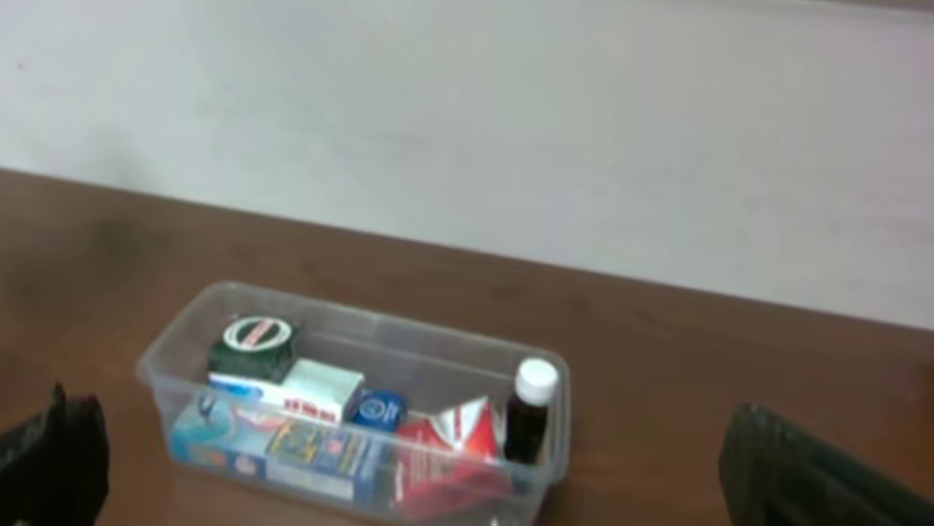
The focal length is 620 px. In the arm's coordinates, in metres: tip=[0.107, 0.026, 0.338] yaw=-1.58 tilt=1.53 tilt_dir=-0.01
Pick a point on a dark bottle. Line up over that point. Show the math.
Dark bottle: at (536, 381)
Spot straight below the gripper: below the image
Error right in the image ≈ 0.097 m
Error up in the image ≈ 0.291 m
Image right, in the arm's axes = (cos(yaw), sin(yaw)) = (cos(-1.58), sin(-1.58)) = (-0.009, -1.000)
Image up, in the arm's axes = (-sin(yaw), cos(yaw)) = (1.000, -0.009)
Move = error right × image right + error up × image up = 0.097 × (-0.009, -1.000) + 0.291 × (1.000, -0.009) = (0.290, -0.100) m
Target = tip + move = (0.107, 0.026) + (0.290, -0.100) = (0.397, -0.074) m
Length of the move = √(0.290² + (-0.100)²) = 0.307 m
Lined up before moving (within 0.02 m)? 0.307 ≥ 0.02, so no
